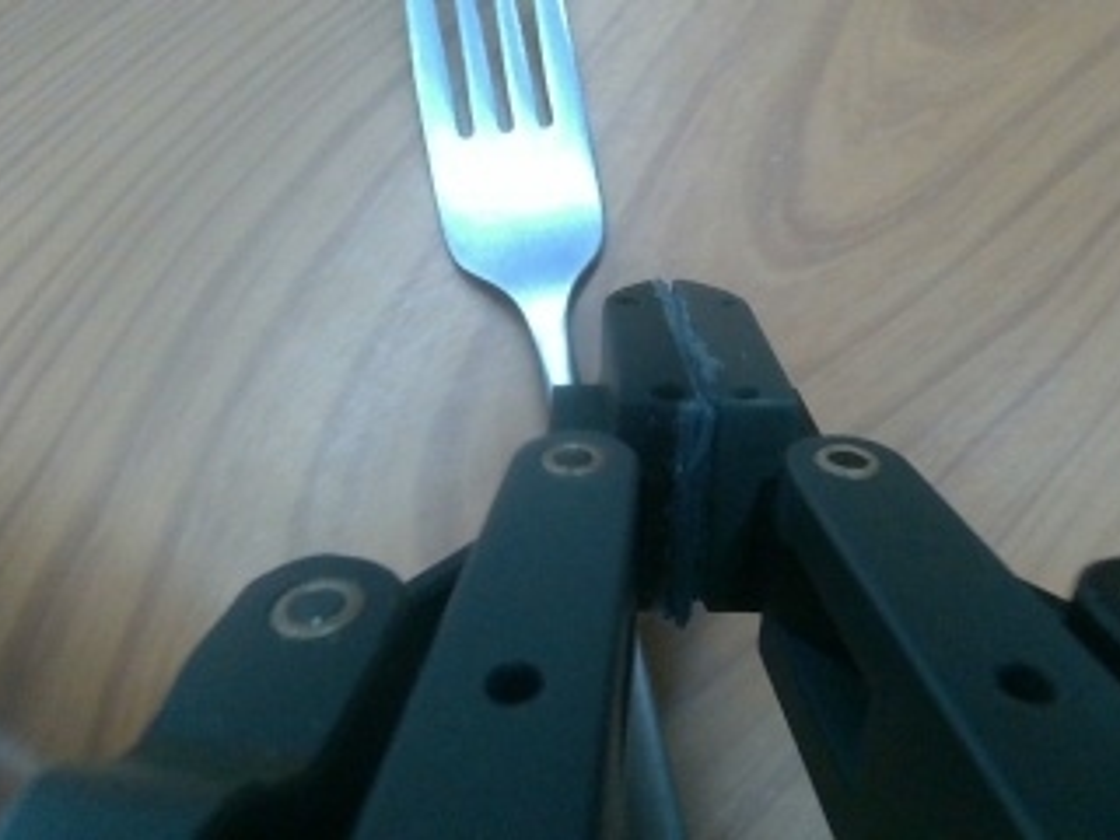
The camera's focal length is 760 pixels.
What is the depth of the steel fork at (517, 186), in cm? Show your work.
Physical span: about 2.4 cm
Endpoints: (435, 201), (597, 172)
Apparent span = sqrt((597 - 435)^2 + (201 - 172)^2) = 165 px
Distance = focal length * physical span / apparent span = 760 * 2.4 / 165 = 11.1 cm
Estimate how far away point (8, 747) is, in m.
0.096
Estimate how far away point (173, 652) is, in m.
0.100
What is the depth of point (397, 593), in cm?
6.5
